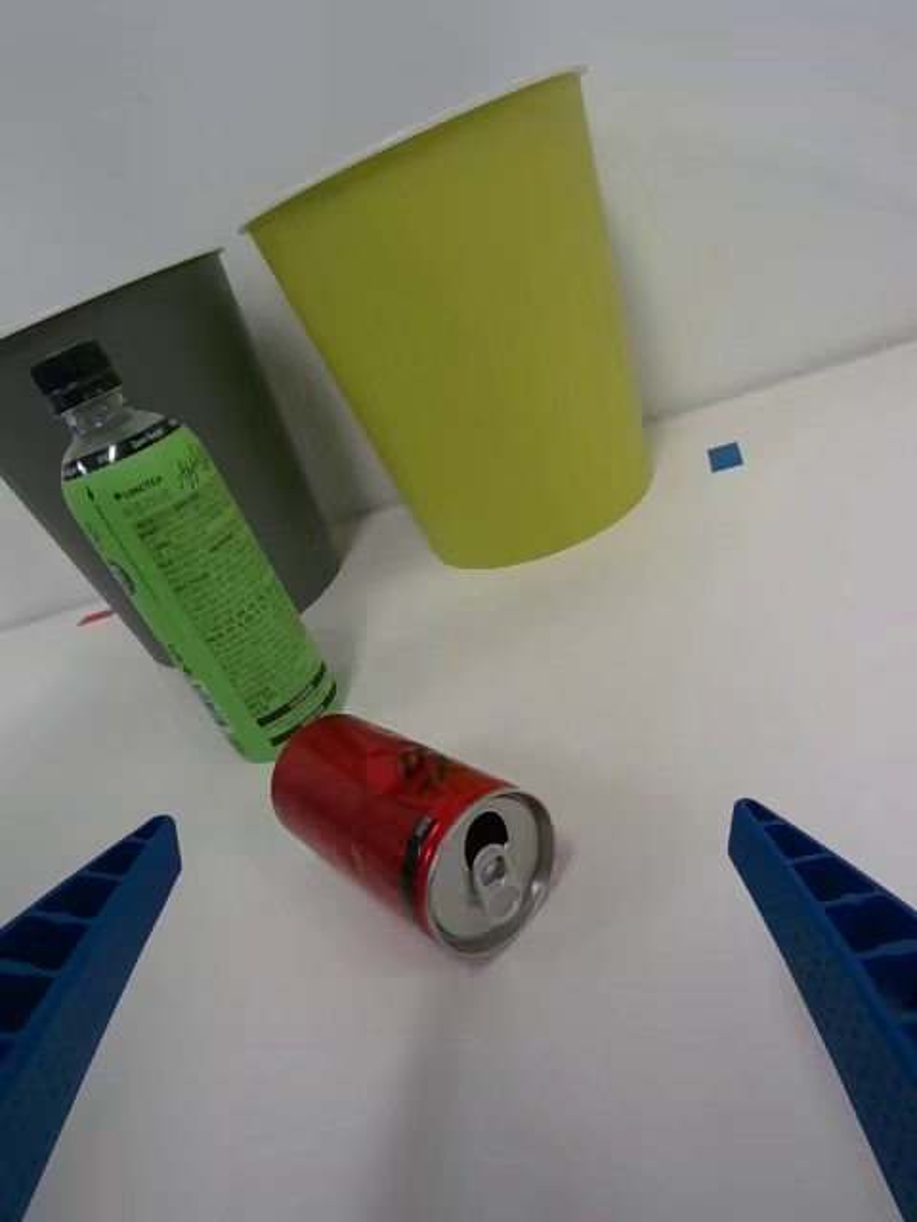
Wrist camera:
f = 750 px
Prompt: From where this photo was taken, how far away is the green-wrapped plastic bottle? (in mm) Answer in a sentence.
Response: It's 326 millimetres away.

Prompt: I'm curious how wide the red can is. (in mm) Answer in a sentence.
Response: I'd say 50 millimetres.

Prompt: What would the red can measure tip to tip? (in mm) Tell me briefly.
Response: Around 110 millimetres, longest side.

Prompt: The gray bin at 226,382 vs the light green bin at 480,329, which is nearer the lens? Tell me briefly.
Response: The light green bin, by the look of it.

